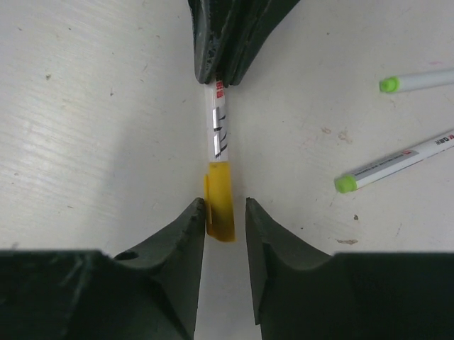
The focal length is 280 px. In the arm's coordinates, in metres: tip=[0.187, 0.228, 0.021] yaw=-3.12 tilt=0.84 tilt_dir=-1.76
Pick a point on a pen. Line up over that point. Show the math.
Pen: at (218, 180)
Going straight down, the gripper lands at: (225, 204)
Gap right in the picture: about -0.006 m
Gap up in the picture: about 0.014 m
Picture right, in the arm's axes = (cos(yaw), sin(yaw)) = (cos(-3.12), sin(-3.12)) = (-1.000, -0.022)
Picture up, in the arm's axes = (-sin(yaw), cos(yaw)) = (0.022, -1.000)
Move = gap right * picture right + gap up * picture up = -0.006 * (-1.000, -0.022) + 0.014 * (0.022, -1.000) = (0.006, -0.014) m
Target = tip + move = (0.187, 0.228) + (0.006, -0.014) = (0.193, 0.214) m
Distance to move = sqrt(0.006^2 + (-0.014)^2) = 0.015 m
Lined up before the move (within 0.02 m)? 0.015 < 0.02, so yes
